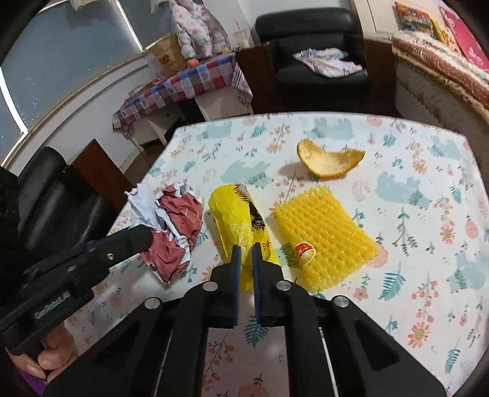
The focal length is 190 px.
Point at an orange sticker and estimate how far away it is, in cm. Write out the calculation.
Location: (304, 253)
Endpoints: (296, 255), (315, 249)
Span in the image = √((315 - 296)² + (255 - 249)²) = 20 px
Actual span ≈ 1.4 cm
Distance = focal length × actual span / span in the image = 190 × 1.4 / 20 = 13.3 cm
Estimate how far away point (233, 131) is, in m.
0.278
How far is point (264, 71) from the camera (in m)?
0.880
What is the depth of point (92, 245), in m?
0.095
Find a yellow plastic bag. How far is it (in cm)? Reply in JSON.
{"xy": [238, 223], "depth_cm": 13.9}
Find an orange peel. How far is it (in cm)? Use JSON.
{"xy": [330, 162], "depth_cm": 17.7}
